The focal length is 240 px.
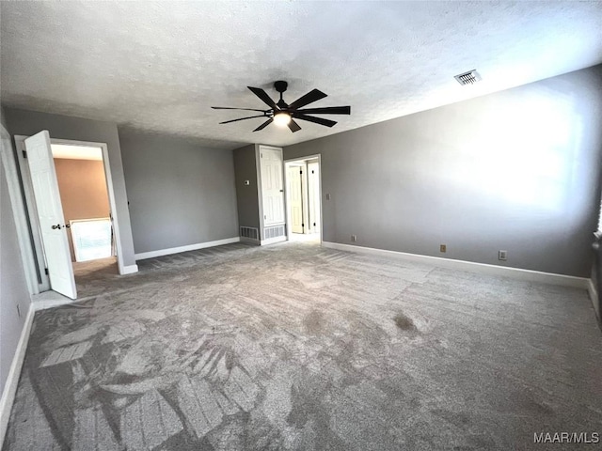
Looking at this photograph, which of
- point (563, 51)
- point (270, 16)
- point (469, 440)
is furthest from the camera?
point (563, 51)

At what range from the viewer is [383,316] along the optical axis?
253 centimetres

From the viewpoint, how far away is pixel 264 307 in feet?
9.18

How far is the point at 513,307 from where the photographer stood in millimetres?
2615

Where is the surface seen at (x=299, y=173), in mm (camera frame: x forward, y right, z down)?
(7547, -44, -1623)

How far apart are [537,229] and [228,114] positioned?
4.64 metres

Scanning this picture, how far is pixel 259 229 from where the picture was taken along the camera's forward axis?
248 inches

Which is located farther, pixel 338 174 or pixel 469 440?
pixel 338 174

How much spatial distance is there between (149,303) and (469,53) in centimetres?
444

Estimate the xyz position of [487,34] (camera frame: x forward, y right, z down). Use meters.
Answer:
(2.07, 1.59, -1.63)

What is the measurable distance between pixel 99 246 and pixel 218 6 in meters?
6.68

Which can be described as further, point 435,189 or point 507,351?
point 435,189

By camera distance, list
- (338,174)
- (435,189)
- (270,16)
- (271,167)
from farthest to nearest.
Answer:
1. (271,167)
2. (338,174)
3. (435,189)
4. (270,16)

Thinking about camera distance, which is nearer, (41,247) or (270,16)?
(270,16)

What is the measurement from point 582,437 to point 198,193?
666cm

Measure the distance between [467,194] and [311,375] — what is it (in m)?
3.53

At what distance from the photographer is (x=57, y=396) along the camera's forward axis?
1623 mm

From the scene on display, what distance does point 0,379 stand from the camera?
152 cm

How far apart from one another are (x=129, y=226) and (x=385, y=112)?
4799mm

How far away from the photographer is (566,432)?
129cm

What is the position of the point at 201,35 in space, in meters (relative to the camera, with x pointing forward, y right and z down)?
(1.94, -0.79, -1.52)

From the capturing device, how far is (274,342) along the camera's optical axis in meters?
2.14

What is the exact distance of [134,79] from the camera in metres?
2.60
